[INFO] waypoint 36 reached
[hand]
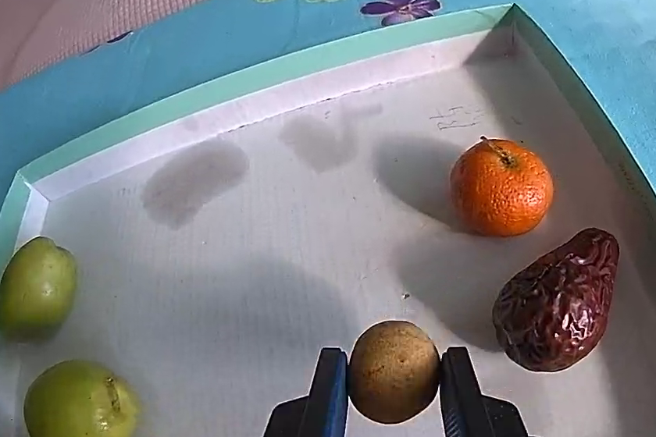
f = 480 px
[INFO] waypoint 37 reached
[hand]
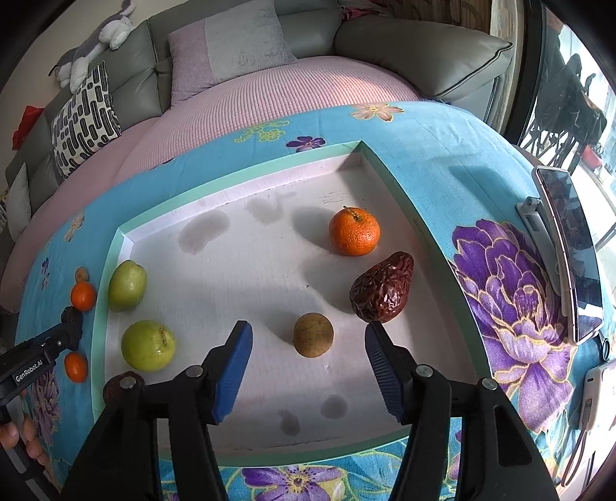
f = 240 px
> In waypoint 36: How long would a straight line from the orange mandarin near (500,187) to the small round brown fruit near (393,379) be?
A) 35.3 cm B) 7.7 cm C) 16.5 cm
B)
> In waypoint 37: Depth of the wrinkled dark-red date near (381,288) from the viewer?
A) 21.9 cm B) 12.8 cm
B)
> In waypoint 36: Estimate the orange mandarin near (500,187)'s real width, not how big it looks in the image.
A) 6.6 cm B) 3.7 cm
B)
